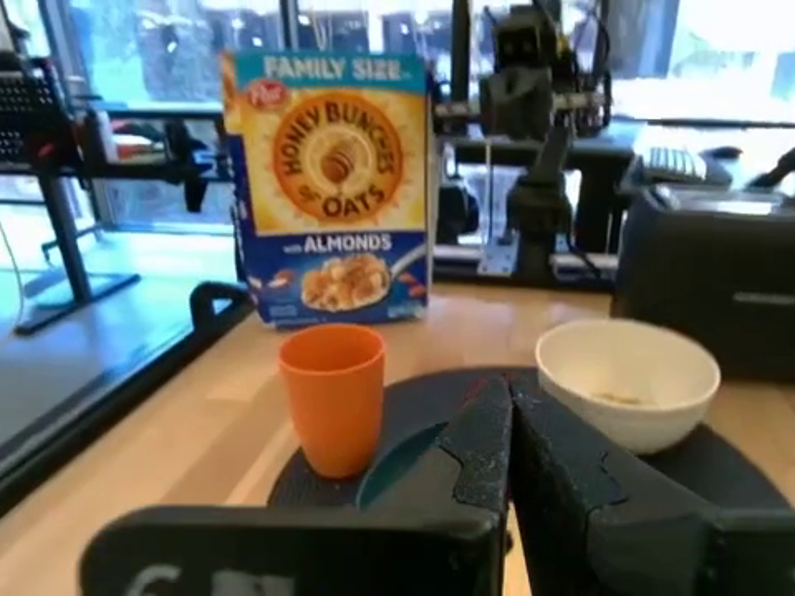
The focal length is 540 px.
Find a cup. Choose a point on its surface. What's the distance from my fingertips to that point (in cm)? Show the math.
Where the fingertips would meet: at (503, 397), depth ≈ 11.0 cm
Cup: at (333, 355), depth ≈ 43.9 cm
Forward = object depth − fingertip depth = 43.9 − 11.0 = 32.9 cm
Right of the fingertips ≈ -10.8 cm
Down from the fingertips ≈ 2.3 cm
Distance = √(forward² + right² + down²) = √(32.9² + (-10.8)² + 2.3²) = 34.7 cm
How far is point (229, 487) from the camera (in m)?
0.420
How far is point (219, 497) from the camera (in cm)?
40.9
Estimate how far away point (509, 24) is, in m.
0.513
